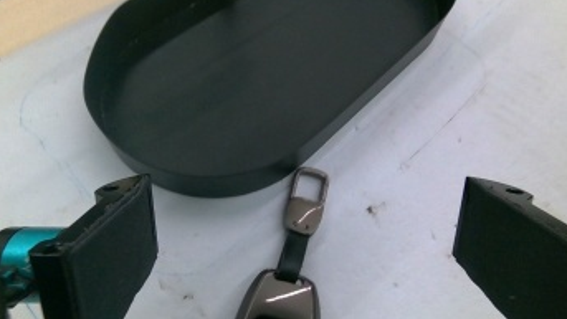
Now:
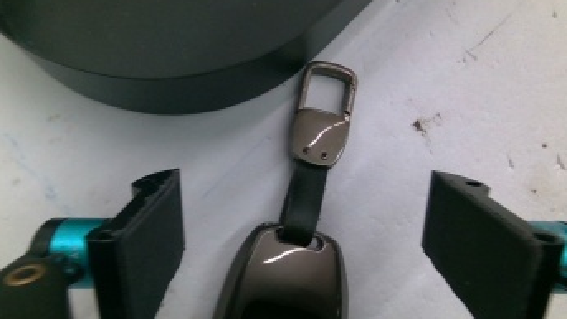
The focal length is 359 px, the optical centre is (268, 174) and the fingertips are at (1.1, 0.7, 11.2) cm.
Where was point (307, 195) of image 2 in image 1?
[295, 252]
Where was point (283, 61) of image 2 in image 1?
[281, 167]
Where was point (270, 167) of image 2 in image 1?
[271, 234]
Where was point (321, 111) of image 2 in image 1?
[306, 199]
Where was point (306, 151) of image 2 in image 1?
[295, 224]
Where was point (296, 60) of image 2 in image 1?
[290, 166]
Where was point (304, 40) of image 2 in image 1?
[295, 155]
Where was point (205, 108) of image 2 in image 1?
[228, 194]
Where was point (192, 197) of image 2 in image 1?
[218, 254]
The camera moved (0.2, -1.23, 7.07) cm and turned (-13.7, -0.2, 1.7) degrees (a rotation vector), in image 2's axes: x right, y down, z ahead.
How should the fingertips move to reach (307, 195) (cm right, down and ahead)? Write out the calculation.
Same point in image 1: (295, 252)
Lens distortion: small
Without the rotation = (295, 252) rotated by (13.7, 0.2, -1.7) degrees = (297, 164)
Parallax in y = 164 - 195 = -31 px
Pixels from centre = 164 - 174 = -10 px
Depth = (focal length * move down - pixels from centre * move ahead) / parallax = (359 * (-1.23) - (-10) * 7.07) / (-31) = (-441.57 - (-70.7)) / (-31) = -370.87 / (-31) = 12.0 cm
Right of the camera = (x - centre x) * depth / focal length = (307 - 268) * 12.0 / 359 = 1.3 cm
Down from the camera = (y - centre y) * depth / focal length = (195 - 174) * 12.0 / 359 = 0.7 cm
Offset = (right, down, depth) - fingertips = (1.3, 0.7, 12.0) - (1.1, 0.7, 11.2) = (0.2, 0.0, 0.8) cm
Between the fingers? maybe
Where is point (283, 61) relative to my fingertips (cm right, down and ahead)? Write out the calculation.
Same point in image 1: (281, 167)
Lens distortion: small
Without the rotation = (281, 167) rotated by (13.7, 0.2, -1.7) degrees = (281, 79)
Parallax in y = 79 - 61 = 18 px
Pixels from centre = 79 - 174 = -95 px
Depth = (focal length * move down - pixels from centre * move ahead) / parallax = (359 * (-1.23) - (-95) * 7.07) / 18 = (-441.57 - (-671.65)) / 18 = 230.08 / 18 = 12.8 cm
Right of the camera = (x - centre x) * depth / focal length = (283 - 268) * 12.8 / 359 = 0.5 cm
Down from the camera = (y - centre y) * depth / focal length = (61 - 174) * 12.8 / 359 = -4.0 cm
Offset = (right, down, depth) - fingertips = (0.5, -4.0, 12.8) - (1.1, 0.7, 11.2) = (-0.6, -4.7, 1.6) cm
Between the fingers? no
